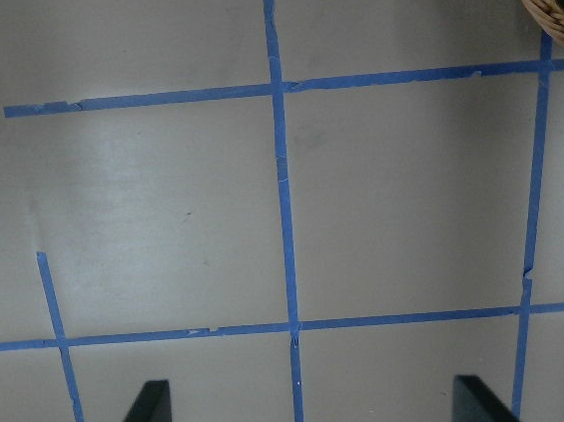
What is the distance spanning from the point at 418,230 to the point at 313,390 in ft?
0.680

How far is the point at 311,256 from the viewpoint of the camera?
456mm

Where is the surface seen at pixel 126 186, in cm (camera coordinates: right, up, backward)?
(-14.7, 2.4, -43.6)

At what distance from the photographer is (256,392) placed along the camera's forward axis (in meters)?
0.499

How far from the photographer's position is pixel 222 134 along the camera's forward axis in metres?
0.423

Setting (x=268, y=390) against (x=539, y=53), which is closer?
(x=539, y=53)

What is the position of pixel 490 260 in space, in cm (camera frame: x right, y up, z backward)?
(20.7, -5.0, -45.8)

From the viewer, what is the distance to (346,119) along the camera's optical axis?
42.0 cm

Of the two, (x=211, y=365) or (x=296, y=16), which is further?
(x=211, y=365)

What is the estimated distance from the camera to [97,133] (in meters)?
0.422

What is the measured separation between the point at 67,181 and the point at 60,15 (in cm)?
14.5

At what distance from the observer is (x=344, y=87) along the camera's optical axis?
1.352 ft

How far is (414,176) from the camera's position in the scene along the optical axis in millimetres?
434

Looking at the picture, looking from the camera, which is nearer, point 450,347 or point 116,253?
point 116,253

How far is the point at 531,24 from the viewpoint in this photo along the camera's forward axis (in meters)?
0.399

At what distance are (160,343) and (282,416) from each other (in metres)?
0.159

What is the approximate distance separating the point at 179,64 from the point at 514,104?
30.1cm

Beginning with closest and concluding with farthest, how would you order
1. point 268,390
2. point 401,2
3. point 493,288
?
point 401,2 → point 493,288 → point 268,390

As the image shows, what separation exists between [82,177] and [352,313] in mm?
298

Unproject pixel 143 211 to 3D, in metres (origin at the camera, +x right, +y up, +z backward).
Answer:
(-0.133, 0.000, -0.442)

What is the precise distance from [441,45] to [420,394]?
358 millimetres

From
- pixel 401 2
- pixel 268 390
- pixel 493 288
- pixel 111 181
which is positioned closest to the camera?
pixel 401 2

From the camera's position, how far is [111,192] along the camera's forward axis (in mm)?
437
